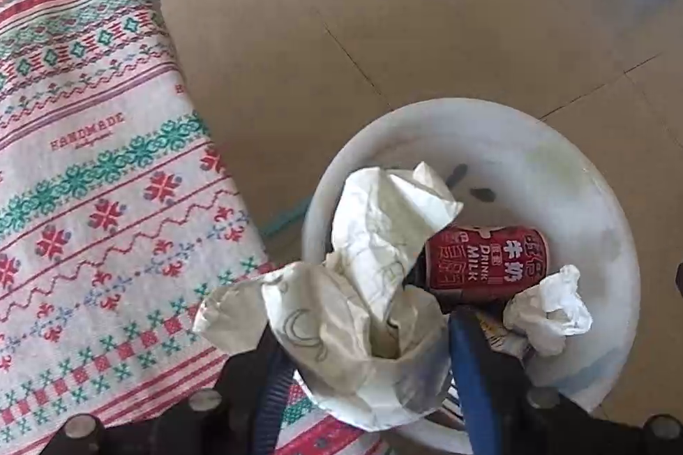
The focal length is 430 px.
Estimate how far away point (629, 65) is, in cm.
83.6
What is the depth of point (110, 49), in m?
0.196
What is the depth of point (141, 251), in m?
0.156
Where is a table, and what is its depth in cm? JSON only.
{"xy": [8, 226], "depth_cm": 14.1}
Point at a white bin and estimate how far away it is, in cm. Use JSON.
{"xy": [614, 219], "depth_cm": 22.2}
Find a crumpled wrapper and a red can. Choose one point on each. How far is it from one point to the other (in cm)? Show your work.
Crumpled wrapper: at (363, 303), depth ≈ 10.7 cm
Red can: at (485, 264), depth ≈ 25.7 cm
Gap in the image plane ≈ 7.3 cm
Depth gap = 25.7 − 10.7 = 15.0 cm
Straight-line distance = √(gap in the image plane² + depth gap²) = √(7.3² + 15.0²) = 16.7 cm
